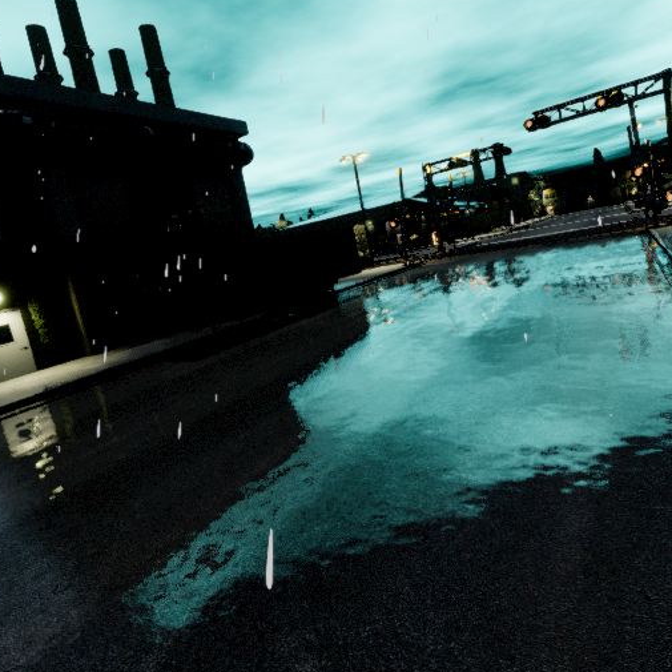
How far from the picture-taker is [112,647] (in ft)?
11.6

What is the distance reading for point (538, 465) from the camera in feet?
15.4

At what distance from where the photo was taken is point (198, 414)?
861cm

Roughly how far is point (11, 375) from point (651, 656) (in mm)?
19050

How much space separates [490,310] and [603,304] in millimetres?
2916

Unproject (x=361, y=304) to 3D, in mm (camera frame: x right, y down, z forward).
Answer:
(1172, -1498, 19317)

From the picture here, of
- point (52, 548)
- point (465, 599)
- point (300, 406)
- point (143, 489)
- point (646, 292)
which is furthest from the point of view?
point (646, 292)

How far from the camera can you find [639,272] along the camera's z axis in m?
14.0

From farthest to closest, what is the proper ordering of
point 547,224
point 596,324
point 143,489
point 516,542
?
point 547,224 → point 596,324 → point 143,489 → point 516,542

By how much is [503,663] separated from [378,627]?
2.79 ft

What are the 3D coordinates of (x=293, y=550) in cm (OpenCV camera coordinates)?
(-40, 201, 418)

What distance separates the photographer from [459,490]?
4.55 metres

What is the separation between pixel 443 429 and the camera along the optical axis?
5937 millimetres

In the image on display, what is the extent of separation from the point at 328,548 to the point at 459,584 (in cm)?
124

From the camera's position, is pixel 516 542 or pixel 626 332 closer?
pixel 516 542

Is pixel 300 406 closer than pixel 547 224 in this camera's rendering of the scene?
Yes

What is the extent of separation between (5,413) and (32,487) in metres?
6.37

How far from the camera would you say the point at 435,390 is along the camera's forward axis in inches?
290

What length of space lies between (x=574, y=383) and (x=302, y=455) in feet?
13.9

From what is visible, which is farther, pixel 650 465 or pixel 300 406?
pixel 300 406

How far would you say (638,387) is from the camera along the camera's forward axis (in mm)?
5965

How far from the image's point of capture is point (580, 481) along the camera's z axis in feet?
14.1

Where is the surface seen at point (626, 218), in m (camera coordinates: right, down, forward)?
(29.82, -12.08, 42.51)
